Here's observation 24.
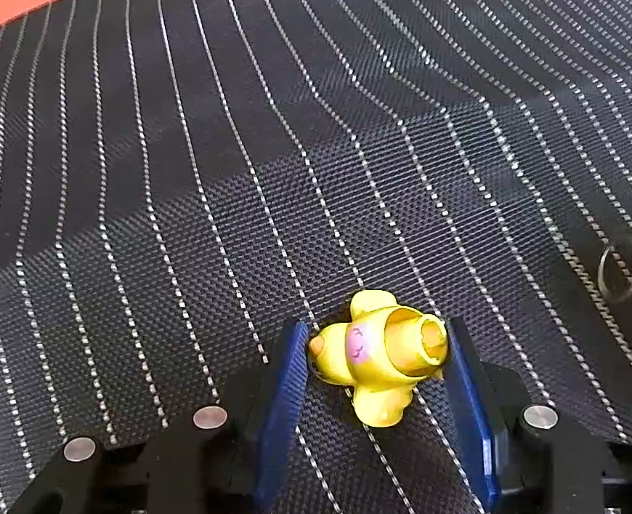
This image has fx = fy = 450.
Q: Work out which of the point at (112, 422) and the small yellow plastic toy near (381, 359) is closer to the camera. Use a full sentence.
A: Of the two, the point at (112, 422) and the small yellow plastic toy near (381, 359), the one nearest the camera is the small yellow plastic toy near (381, 359).
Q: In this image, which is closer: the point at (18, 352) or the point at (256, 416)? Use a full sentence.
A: The point at (18, 352) and the point at (256, 416) differ in depth, and the closer of them is the point at (256, 416).
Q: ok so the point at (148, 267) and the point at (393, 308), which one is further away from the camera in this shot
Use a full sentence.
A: In this photo, of the point at (148, 267) and the point at (393, 308), the more distant one is the point at (148, 267).
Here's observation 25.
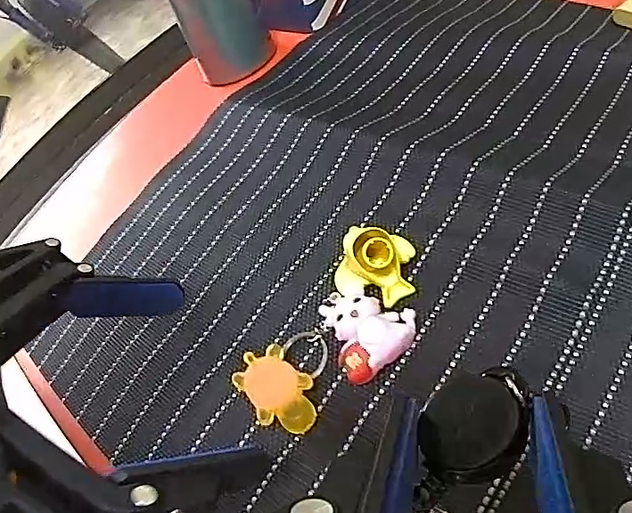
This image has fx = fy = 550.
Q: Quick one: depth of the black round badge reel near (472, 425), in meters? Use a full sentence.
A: Along the camera's viewing axis, the black round badge reel near (472, 425) is 0.116 m out.
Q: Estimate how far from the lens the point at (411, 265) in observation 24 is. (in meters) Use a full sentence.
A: The depth of the point at (411, 265) in observation 24 is 0.156 m.
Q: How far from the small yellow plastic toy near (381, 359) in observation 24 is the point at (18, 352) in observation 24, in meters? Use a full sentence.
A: The point at (18, 352) in observation 24 and the small yellow plastic toy near (381, 359) in observation 24 are 0.135 m apart.
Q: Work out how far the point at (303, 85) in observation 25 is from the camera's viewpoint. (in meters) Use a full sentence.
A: The point at (303, 85) in observation 25 has a depth from the camera of 0.393 m.
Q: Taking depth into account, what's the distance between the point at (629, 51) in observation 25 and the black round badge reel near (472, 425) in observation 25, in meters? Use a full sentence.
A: In the real scene, the point at (629, 51) in observation 25 and the black round badge reel near (472, 425) in observation 25 are separated by 0.306 m, point to point.
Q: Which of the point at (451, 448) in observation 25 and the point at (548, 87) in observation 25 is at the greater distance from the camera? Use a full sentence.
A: As for the point at (451, 448) in observation 25 and the point at (548, 87) in observation 25, the farther away is the point at (548, 87) in observation 25.
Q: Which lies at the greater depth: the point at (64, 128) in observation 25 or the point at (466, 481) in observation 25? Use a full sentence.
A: Between the point at (64, 128) in observation 25 and the point at (466, 481) in observation 25, the object deeper in the scene is the point at (64, 128) in observation 25.
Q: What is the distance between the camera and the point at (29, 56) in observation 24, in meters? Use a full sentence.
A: Seen from the camera, the point at (29, 56) in observation 24 lies at a depth of 0.211 m.
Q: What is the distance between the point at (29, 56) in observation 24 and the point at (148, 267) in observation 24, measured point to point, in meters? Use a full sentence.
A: distance from the point at (29, 56) in observation 24 to the point at (148, 267) in observation 24 is roughly 0.178 m
